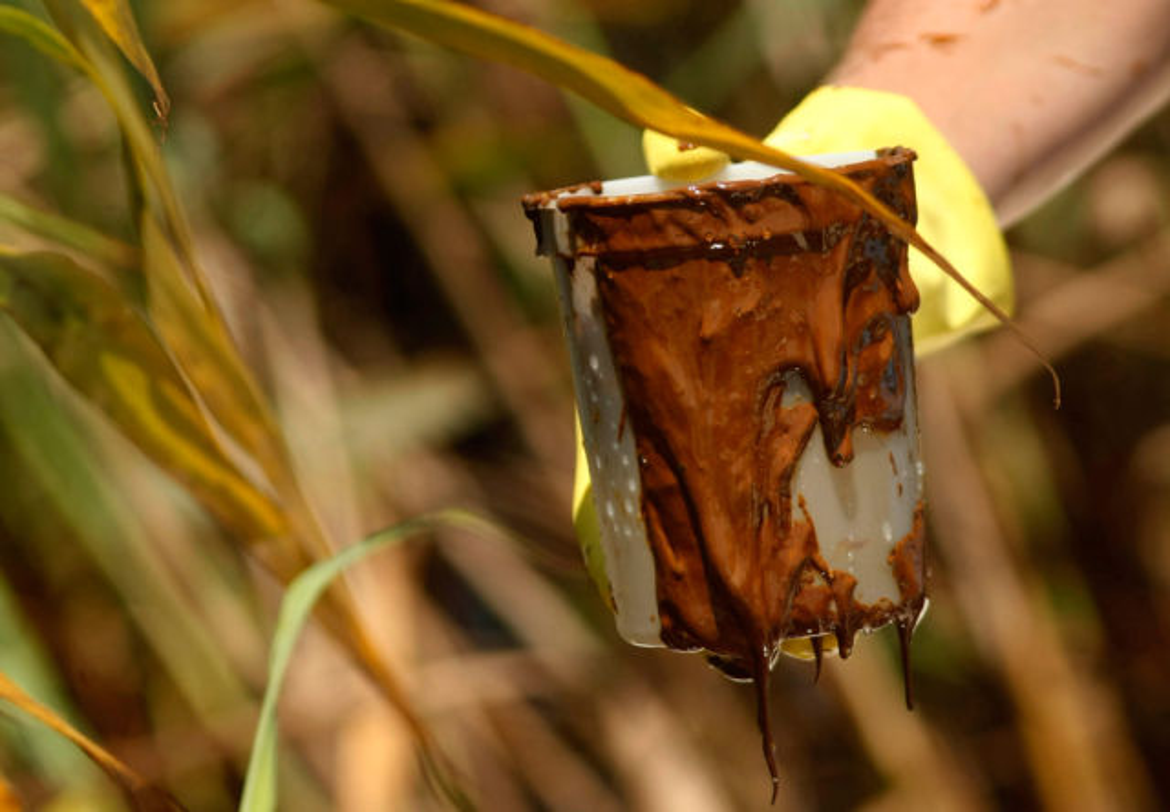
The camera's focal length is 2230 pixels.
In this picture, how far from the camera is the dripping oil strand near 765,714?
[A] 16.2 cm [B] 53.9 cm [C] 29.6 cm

[B]

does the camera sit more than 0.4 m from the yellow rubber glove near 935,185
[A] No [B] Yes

[B]

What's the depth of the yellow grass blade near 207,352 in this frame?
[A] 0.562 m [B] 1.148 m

[A]

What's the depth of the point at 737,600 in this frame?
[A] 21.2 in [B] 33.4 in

[A]

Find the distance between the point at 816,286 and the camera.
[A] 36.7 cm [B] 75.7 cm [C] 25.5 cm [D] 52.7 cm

[D]

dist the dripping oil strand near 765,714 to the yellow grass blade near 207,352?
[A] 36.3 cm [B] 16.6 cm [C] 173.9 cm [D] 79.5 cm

[B]

